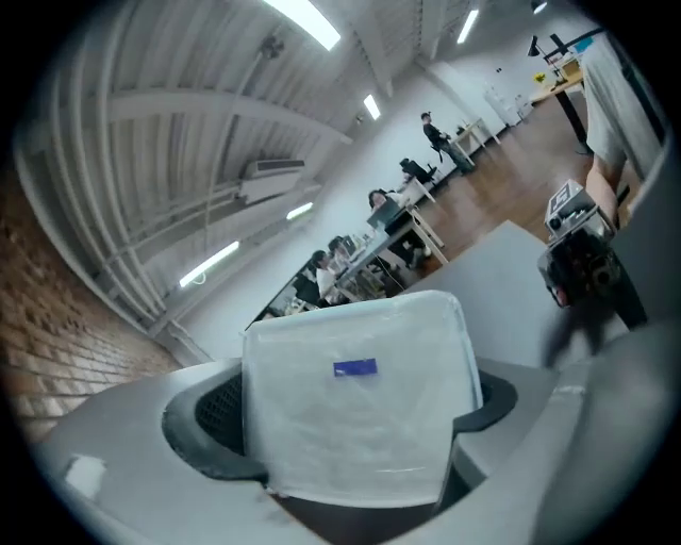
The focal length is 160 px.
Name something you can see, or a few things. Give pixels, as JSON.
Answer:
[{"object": "tissue pack", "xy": [356, 399]}]

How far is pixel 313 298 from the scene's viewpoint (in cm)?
233.3

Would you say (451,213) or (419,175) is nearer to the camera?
(451,213)

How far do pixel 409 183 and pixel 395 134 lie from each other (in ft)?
4.432

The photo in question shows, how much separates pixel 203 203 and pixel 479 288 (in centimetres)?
263.4

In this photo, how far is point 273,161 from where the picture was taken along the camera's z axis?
2.063 m

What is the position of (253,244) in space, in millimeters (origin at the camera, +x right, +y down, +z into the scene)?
(-2006, -665, 3311)

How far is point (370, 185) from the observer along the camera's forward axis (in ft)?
12.231

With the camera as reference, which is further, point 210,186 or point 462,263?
point 210,186

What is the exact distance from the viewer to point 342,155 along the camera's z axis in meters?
3.563

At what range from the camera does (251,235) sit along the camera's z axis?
10.989 ft

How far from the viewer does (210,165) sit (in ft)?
4.439

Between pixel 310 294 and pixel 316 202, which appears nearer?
pixel 310 294

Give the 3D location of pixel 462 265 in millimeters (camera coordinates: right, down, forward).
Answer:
(383, -26, 444)

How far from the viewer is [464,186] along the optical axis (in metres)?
2.363

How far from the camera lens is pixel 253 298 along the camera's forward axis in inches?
138.66

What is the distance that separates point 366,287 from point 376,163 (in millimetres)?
3221

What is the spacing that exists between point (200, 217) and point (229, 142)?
1.056 meters
